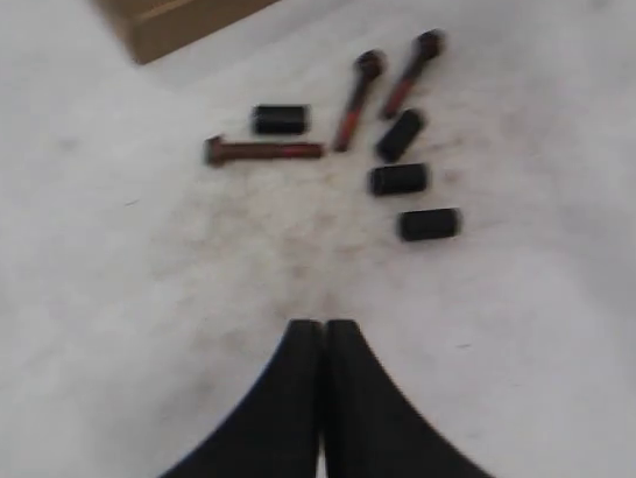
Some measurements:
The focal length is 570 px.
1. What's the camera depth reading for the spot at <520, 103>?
431 mm from the camera.
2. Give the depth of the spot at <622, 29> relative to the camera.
Roughly 487 mm.
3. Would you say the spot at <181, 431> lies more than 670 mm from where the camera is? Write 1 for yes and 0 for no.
0
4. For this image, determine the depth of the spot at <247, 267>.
The depth is 334 mm.
